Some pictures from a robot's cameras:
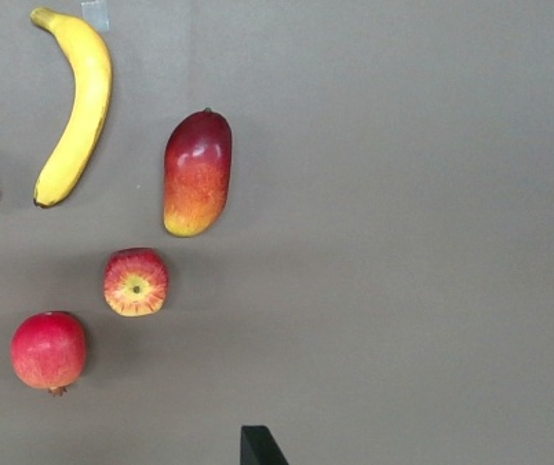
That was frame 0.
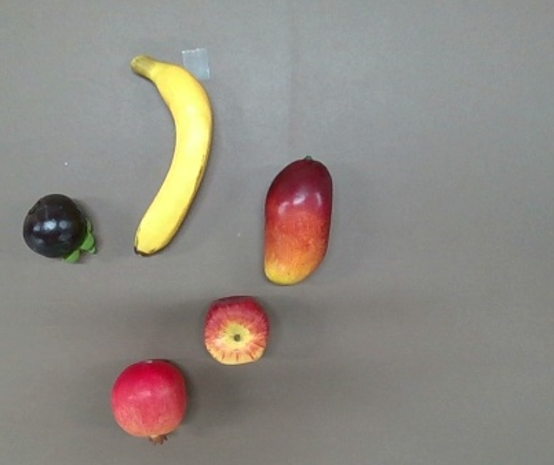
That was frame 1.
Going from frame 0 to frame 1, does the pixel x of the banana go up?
yes
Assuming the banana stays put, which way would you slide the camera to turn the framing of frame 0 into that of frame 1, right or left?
left
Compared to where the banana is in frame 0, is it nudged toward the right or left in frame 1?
right
